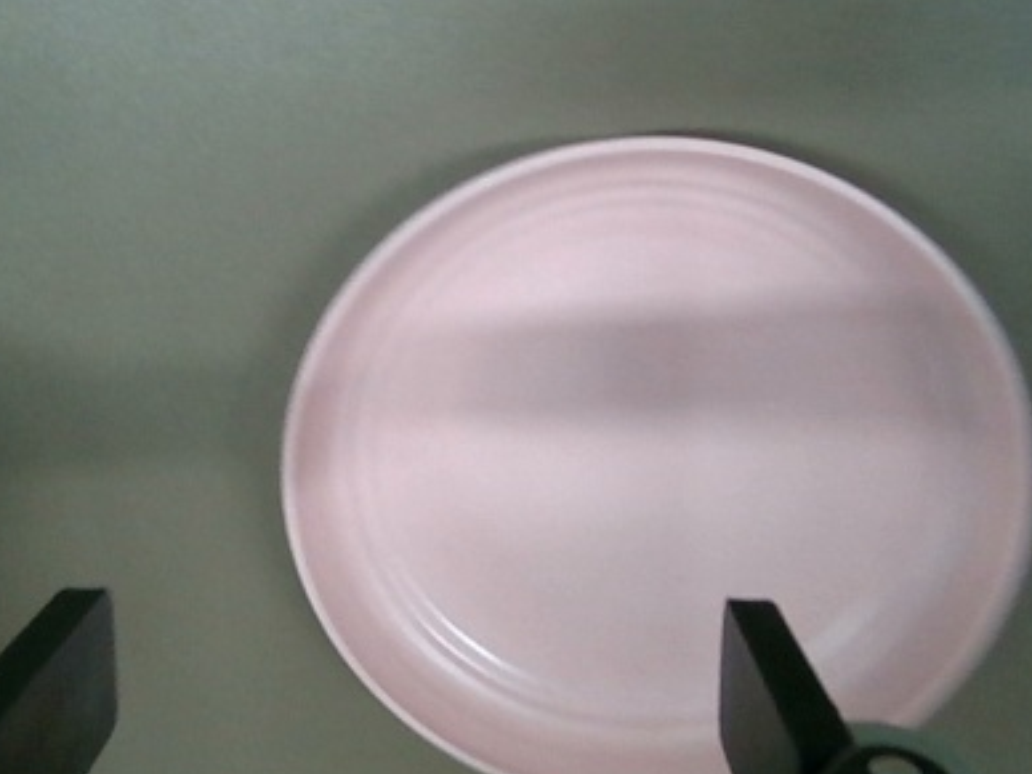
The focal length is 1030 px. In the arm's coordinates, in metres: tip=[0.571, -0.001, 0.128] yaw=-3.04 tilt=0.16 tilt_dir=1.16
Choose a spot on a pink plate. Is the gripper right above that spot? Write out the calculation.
Pink plate: pixel (645, 384)
Going straight down, the gripper lands at: (485, 377)
Gap right in the picture ~ 0.046 m
Gap up in the picture ~ -0.002 m
Picture right, in the arm's axes = (cos(yaw), sin(yaw)) = (cos(-3.04), sin(-3.04)) = (-0.995, -0.101)
Picture up, in the arm's axes = (-sin(yaw), cos(yaw)) = (0.101, -0.995)
Move = gap right * picture right + gap up * picture up = 0.046 * (-0.995, -0.101) + (-0.002) * (0.101, -0.995) = (-0.046, -0.003) m
Target = tip + move = (0.571, -0.001) + (-0.046, -0.003) = (0.525, -0.004) m
Length of the move = sqrt((-0.046)**2 + (-0.003)**2) = 0.046 m
Lined up (within 0.02 m)? 0.046 >= 0.02, so no
